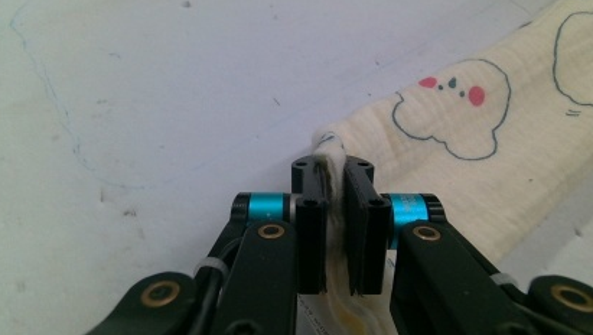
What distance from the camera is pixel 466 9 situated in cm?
21.4

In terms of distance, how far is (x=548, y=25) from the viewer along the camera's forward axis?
0.18 meters

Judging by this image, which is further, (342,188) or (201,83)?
(201,83)

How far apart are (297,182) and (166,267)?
0.06m

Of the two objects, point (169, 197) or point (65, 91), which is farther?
point (65, 91)

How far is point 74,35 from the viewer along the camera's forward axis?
0.600 ft

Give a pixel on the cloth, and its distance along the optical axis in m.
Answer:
[455,130], 0.143 m

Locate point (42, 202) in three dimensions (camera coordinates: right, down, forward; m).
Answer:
(-0.105, 0.015, 0.129)

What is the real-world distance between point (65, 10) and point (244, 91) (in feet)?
0.44

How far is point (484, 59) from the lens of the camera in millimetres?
163

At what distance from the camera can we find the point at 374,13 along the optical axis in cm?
20.6

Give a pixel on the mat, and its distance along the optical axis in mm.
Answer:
(150, 103), 158 mm

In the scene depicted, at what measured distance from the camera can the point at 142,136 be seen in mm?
148

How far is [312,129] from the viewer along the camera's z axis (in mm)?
154

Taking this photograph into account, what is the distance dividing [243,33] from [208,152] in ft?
0.29

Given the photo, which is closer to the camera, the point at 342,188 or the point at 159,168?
the point at 342,188

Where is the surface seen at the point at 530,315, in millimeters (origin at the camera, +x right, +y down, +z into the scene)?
(39, 25, 52)

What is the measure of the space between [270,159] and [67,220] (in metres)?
0.09

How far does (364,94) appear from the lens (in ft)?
0.55
